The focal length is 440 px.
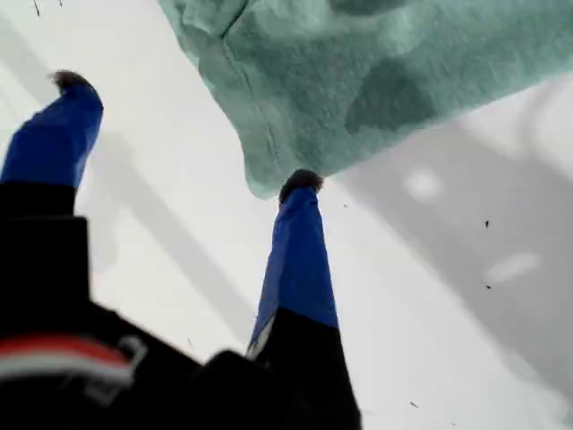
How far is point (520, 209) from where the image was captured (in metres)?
0.139

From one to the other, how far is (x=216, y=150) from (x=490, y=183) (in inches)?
4.56

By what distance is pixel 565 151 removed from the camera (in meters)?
0.126

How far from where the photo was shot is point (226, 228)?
227 mm

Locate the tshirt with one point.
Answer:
(376, 81)

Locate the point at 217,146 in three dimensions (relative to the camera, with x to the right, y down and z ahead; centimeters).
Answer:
(-3.0, -3.1, 20.0)

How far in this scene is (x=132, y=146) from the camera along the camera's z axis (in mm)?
228

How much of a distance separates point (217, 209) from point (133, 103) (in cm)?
6.4

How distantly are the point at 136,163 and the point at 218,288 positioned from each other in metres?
0.086

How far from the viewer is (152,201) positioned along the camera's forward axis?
0.801 ft

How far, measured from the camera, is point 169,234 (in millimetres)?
253

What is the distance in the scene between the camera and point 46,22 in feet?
0.703

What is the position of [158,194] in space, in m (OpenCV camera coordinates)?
(-0.068, -0.011, 0.238)

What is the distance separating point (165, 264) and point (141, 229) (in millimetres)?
27

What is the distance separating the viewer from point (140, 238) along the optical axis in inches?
10.70
